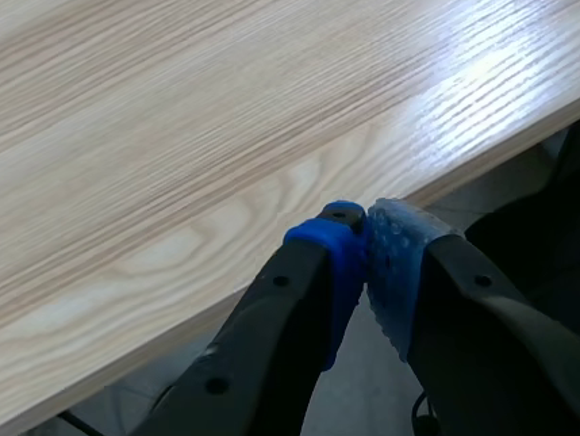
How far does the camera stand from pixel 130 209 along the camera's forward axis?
0.734 ft

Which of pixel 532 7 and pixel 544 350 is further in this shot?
pixel 532 7

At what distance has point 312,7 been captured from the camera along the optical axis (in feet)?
0.80

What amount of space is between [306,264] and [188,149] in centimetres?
14.5

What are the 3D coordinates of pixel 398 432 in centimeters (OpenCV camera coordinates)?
(17.3, 34.3, 84.7)

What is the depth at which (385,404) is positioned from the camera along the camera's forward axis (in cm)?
86.8

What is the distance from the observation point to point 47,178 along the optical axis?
243mm

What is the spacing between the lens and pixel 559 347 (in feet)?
0.23

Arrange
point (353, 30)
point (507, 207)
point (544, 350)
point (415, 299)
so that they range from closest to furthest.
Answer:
point (544, 350) < point (415, 299) < point (353, 30) < point (507, 207)

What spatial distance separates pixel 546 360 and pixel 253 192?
15.4 centimetres

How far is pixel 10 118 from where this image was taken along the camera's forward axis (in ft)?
0.88

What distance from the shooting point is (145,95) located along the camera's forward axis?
9.81 inches

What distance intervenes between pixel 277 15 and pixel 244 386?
215 mm

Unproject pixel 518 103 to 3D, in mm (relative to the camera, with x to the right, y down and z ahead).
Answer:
(87, -44, 196)

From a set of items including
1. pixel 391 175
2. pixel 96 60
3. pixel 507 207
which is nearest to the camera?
pixel 391 175

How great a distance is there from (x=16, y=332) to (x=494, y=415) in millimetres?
192

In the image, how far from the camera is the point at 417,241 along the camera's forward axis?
0.329ft

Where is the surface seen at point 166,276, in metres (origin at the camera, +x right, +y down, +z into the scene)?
(-0.046, 0.022, 0.205)

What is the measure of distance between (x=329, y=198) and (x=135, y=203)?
82 millimetres

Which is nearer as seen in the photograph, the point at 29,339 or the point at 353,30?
the point at 29,339

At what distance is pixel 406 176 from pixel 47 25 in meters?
0.22

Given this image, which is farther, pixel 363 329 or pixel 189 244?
pixel 363 329

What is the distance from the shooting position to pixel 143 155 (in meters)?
0.23
